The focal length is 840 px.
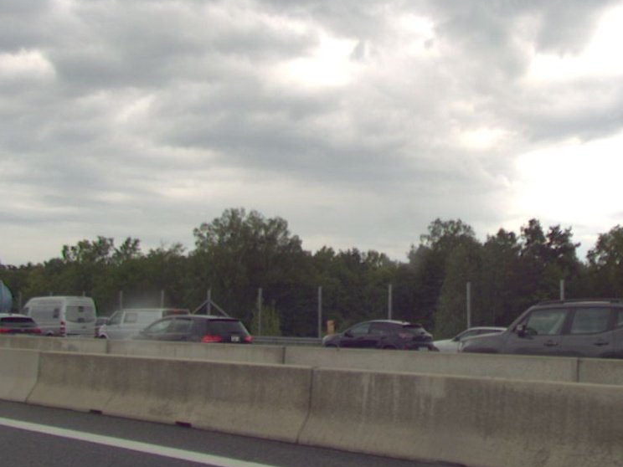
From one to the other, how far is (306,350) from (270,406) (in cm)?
596

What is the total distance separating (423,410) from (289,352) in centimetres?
771

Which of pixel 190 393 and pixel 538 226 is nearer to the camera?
pixel 190 393

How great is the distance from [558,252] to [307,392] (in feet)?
232

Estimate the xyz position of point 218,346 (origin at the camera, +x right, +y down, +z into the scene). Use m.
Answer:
(-2.19, 2.63, 20.10)

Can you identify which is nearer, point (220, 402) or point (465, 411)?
point (465, 411)

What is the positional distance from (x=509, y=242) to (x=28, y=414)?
216 ft

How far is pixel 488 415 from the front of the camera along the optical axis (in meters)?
7.33

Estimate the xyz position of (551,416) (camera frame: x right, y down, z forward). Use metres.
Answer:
(2.03, 1.49, 6.84)

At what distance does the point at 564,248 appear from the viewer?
247 feet

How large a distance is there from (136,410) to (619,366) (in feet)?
21.1

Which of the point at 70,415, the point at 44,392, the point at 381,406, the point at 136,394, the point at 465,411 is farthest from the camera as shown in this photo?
the point at 44,392

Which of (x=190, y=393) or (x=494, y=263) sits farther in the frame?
(x=494, y=263)

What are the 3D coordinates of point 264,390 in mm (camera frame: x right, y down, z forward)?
(-524, 1719, 9369)

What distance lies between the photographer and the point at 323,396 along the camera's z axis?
868 centimetres

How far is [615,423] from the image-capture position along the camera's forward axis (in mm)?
6454

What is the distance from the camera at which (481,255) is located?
78.8 m

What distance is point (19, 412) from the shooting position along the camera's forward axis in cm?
1246

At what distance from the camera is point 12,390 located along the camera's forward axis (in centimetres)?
1342

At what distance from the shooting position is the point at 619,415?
6405 mm

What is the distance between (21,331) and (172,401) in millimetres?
18773

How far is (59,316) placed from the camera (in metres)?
41.8

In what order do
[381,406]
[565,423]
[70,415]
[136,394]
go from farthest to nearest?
[70,415] → [136,394] → [381,406] → [565,423]
